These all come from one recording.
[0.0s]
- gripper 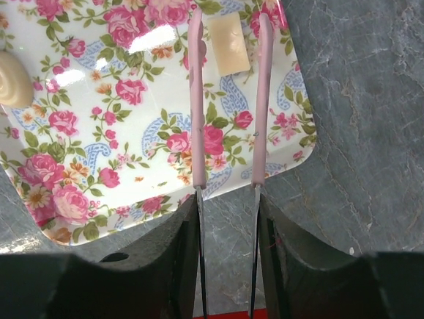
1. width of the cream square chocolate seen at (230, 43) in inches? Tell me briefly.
0.9 inches
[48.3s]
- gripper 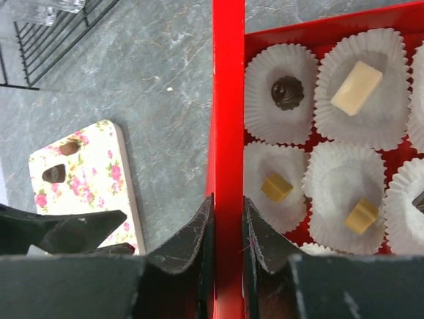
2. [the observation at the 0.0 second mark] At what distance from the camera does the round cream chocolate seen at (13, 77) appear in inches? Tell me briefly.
About 7.2 inches.
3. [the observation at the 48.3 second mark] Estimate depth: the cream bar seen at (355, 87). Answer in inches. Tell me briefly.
Somewhere near 8.3 inches.
